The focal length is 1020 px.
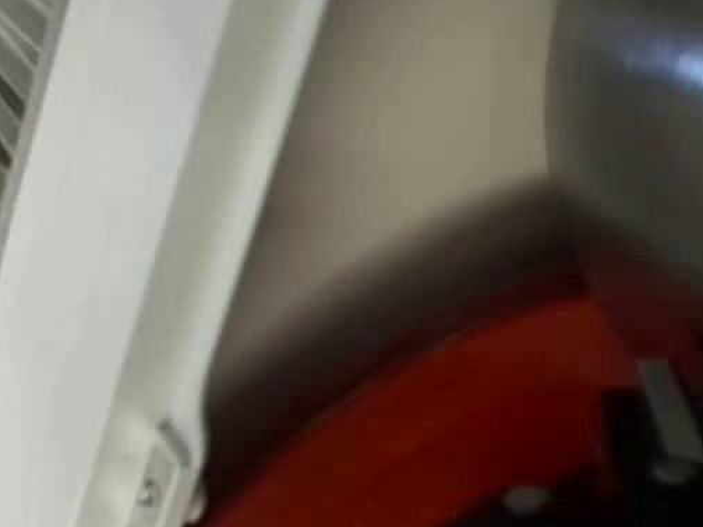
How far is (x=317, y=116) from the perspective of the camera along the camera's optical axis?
0.594ft

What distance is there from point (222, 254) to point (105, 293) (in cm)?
2.5

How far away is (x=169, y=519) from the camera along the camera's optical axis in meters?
0.18

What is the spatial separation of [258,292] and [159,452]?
0.03 metres

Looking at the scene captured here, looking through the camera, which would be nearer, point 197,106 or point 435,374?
point 197,106

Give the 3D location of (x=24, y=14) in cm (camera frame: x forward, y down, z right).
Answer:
(29.3, -6.6, -8.5)

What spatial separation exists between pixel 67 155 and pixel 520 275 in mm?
99

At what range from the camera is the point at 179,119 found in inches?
6.80

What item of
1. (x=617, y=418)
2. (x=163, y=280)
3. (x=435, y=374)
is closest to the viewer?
(x=617, y=418)

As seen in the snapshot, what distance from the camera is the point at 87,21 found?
0.20m

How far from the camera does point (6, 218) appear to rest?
0.756ft

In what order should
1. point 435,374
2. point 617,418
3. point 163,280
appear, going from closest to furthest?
point 617,418, point 163,280, point 435,374

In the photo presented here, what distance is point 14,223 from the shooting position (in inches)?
8.77

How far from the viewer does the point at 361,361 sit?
21.8 centimetres

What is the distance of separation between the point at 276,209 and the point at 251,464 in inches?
2.12

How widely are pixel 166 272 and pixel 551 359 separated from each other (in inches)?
3.58

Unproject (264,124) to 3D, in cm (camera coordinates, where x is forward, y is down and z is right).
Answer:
(16.9, -2.2, -1.3)

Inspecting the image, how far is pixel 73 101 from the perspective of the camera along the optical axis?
0.677 feet

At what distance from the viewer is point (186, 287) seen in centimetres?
17.6

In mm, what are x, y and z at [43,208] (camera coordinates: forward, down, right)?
(212, -10, -59)

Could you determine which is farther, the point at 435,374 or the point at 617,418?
the point at 435,374

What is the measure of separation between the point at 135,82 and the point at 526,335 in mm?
95

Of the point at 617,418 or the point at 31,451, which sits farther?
the point at 31,451
